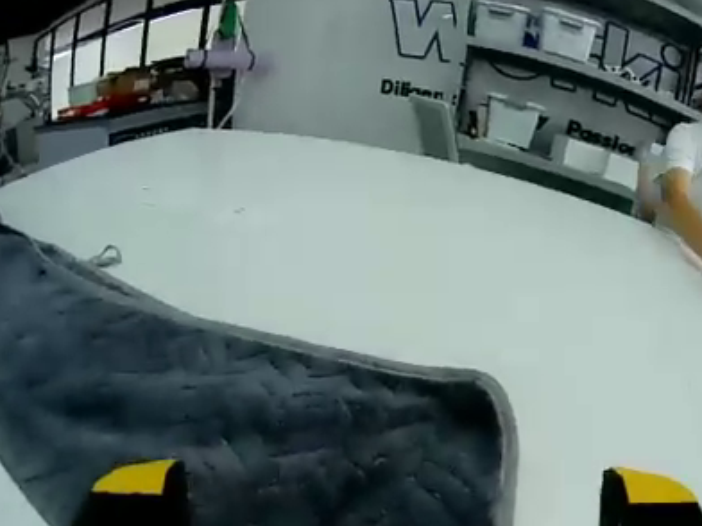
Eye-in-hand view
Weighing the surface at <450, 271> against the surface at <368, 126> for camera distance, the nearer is the surface at <450, 271>.
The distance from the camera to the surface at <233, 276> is 30.7 centimeters.
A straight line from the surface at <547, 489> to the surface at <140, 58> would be 481.9 centimeters long.
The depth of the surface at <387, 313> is 27.7 centimeters.
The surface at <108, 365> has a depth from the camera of 17.0 centimeters.
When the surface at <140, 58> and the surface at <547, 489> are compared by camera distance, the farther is the surface at <140, 58>.
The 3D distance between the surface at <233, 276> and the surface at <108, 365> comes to 14.8 centimeters.
